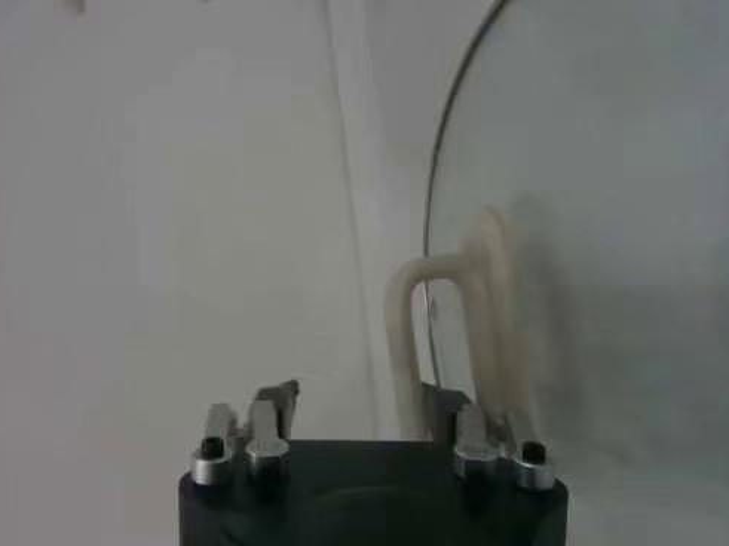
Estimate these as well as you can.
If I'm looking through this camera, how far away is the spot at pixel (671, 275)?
15.3 cm.
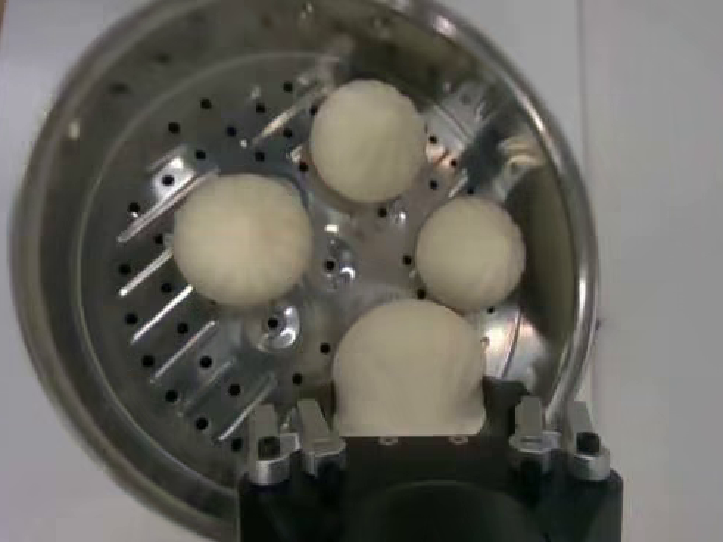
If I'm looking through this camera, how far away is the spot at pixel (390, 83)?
34.1 cm.
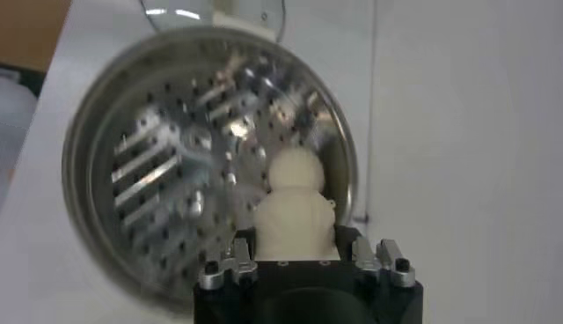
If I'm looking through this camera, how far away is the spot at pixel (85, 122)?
26.0 cm.
